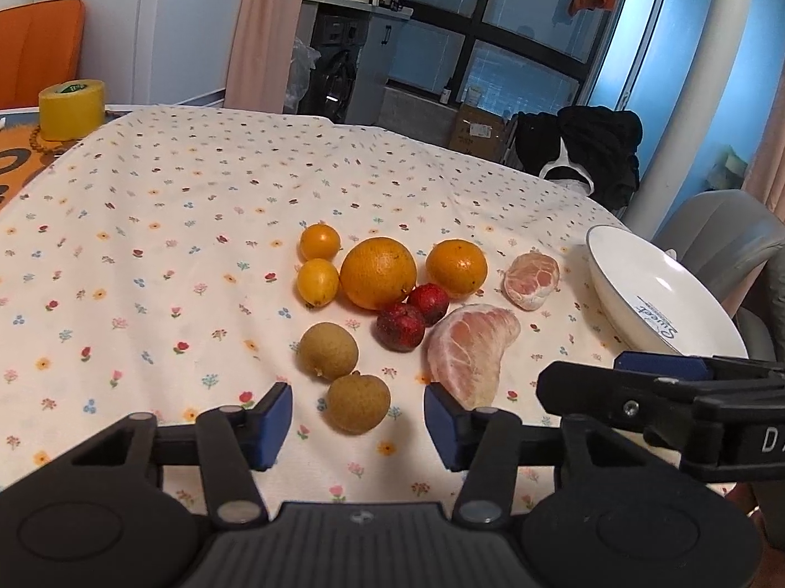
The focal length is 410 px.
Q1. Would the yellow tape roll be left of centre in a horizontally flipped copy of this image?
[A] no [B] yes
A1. [A] no

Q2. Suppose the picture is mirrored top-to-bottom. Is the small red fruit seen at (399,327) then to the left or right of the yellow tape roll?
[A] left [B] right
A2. [B] right

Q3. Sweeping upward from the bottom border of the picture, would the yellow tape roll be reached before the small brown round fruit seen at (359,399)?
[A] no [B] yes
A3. [A] no

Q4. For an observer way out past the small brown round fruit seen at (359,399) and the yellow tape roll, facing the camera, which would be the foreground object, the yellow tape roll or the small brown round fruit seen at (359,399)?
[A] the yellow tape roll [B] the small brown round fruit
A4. [A] the yellow tape roll

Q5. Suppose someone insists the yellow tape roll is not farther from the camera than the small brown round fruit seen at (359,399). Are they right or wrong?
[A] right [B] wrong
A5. [B] wrong

